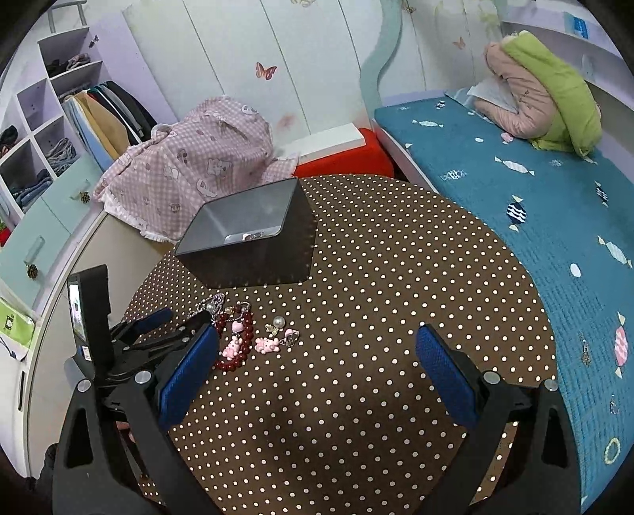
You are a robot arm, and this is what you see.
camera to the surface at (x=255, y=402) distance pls 18.0 cm
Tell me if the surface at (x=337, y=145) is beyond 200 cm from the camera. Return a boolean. False
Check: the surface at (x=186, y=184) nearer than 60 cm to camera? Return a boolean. False
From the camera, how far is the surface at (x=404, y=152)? 92.3 cm
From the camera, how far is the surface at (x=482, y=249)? 20.1 cm
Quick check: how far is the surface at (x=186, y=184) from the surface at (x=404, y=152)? 87.1 cm
